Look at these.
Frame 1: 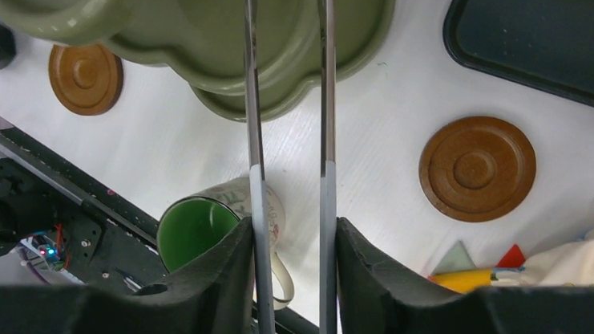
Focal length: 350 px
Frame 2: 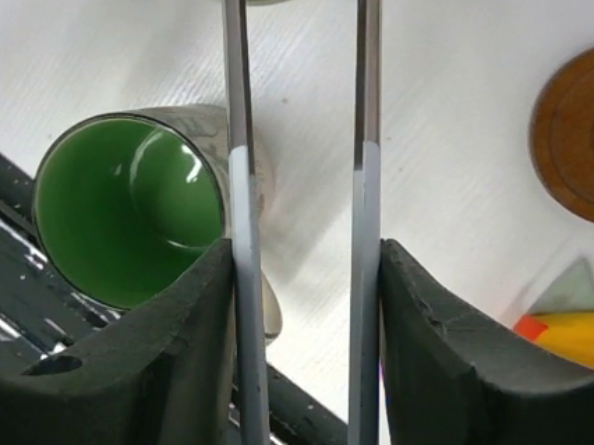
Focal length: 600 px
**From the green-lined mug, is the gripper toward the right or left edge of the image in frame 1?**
right

